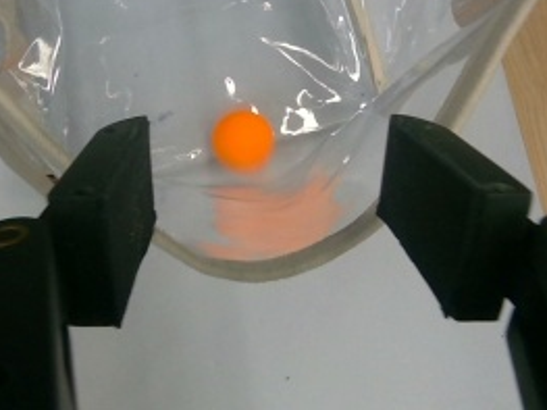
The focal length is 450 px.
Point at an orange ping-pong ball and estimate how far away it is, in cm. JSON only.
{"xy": [244, 132], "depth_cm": 30.6}
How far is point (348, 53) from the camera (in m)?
0.327
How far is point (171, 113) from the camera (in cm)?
32.3
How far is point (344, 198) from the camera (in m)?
0.320
